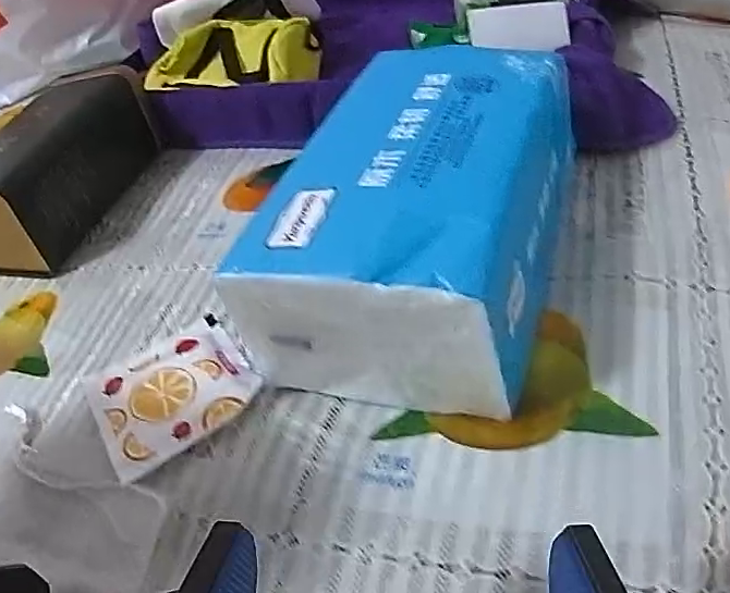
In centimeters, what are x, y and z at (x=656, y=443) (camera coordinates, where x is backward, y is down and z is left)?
(-18.5, 4.3, -8.8)

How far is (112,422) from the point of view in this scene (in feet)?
0.794

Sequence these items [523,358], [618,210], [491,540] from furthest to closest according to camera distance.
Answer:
1. [618,210]
2. [523,358]
3. [491,540]

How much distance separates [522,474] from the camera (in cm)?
18.9

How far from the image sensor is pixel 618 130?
29.5 centimetres

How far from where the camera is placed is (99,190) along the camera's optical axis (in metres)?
0.357

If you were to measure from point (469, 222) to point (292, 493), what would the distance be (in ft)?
0.324

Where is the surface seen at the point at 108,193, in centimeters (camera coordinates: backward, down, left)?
(-36.4, -6.2, 14.7)

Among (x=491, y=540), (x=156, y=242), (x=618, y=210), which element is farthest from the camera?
(x=156, y=242)

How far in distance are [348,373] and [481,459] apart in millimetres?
51

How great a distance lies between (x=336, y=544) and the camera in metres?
0.186

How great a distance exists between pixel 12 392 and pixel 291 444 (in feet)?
0.484

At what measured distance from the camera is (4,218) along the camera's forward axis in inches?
12.18

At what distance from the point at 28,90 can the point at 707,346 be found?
24.50 inches

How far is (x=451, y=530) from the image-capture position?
18.1cm

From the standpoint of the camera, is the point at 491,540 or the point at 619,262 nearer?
the point at 491,540

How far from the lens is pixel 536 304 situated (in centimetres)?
22.5

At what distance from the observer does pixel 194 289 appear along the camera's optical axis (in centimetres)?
29.5

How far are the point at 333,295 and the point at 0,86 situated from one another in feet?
1.866

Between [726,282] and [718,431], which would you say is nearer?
[718,431]

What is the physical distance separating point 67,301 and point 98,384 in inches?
2.97

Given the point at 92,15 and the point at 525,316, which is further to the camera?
the point at 92,15

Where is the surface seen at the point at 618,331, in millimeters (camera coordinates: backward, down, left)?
(-220, 11, -87)
